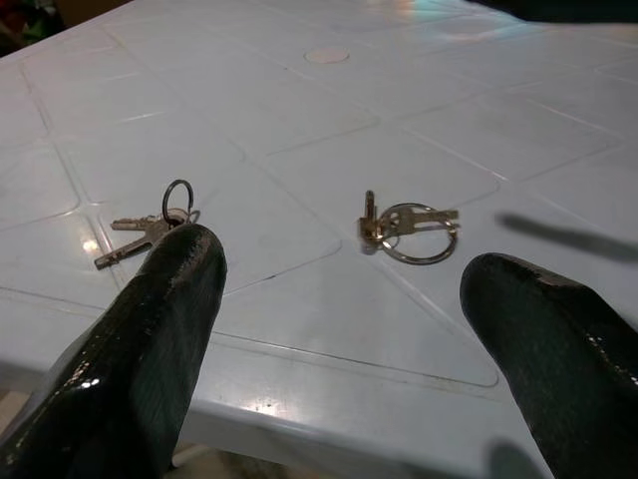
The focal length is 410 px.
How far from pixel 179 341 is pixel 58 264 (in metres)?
0.183

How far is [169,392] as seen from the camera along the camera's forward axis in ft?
0.231

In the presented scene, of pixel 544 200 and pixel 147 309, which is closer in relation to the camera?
pixel 147 309

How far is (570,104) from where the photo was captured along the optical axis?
0.331 meters

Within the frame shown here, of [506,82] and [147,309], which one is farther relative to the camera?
[506,82]

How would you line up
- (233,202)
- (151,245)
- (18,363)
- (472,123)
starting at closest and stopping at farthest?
(18,363)
(151,245)
(233,202)
(472,123)

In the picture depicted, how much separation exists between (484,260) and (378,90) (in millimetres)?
298

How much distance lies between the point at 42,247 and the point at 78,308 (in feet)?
0.194

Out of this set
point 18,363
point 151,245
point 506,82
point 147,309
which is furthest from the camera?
point 506,82

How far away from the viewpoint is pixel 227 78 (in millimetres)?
402

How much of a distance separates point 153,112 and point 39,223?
14.8 cm

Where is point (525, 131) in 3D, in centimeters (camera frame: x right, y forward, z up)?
(15.2, 30.0, 7.6)

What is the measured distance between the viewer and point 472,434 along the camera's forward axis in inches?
5.62

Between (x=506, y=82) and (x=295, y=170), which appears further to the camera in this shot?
(x=506, y=82)

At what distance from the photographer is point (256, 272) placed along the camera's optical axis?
20.6 centimetres

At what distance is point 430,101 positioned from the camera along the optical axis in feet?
1.129

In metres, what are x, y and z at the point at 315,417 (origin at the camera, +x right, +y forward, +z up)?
(-0.002, 0.150, -0.069)

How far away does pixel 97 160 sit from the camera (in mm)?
295

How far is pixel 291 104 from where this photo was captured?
35.0 centimetres

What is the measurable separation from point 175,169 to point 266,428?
0.634ft

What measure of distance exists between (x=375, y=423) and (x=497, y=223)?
0.134 meters

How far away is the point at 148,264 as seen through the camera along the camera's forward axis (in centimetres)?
7.9

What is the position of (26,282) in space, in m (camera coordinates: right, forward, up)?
(-0.151, 0.206, -0.025)
